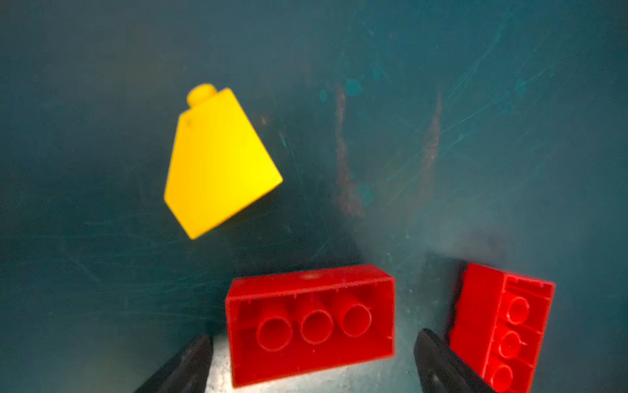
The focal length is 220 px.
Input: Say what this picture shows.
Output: Three toy building bricks, one yellow and two red, lie on a dark, scuffed blue-green surface.
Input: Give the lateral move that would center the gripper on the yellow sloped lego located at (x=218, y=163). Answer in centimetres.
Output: Left by 2.6 cm.
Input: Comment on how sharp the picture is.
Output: The picture is slightly soft, though the main shapes and colours are still clear.
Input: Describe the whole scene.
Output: A yellow sloped brick lies on its side on a dark teal surface with scratches and faint reddish marks. Below it is a red brick with its hollow underside and three round tubes showing, and another red brick with similar tubes is at the lower right. Two dark gripper fingertips poke in from the bottom edge, on either side of the middle red brick.
